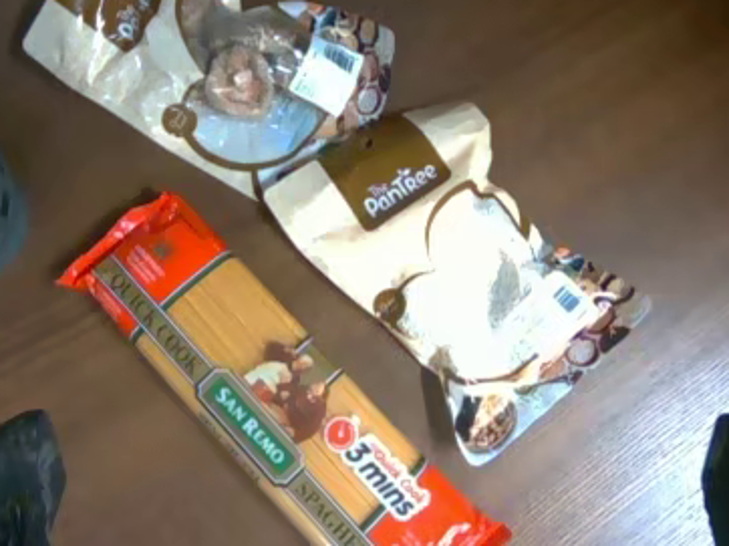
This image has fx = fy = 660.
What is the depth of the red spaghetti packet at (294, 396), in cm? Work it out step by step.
True size: about 8.1 cm
Opposite edges: (234, 457), (331, 360)
Size in pixels = sqrt((331 - 234)^2 + (457 - 360)^2) = 137 px
Distance = focal length * true size / size in pixels = 660 * 8.1 / 137 = 39.0 cm
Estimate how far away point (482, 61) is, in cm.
49.4
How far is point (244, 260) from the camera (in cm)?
44.9
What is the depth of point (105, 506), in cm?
40.9
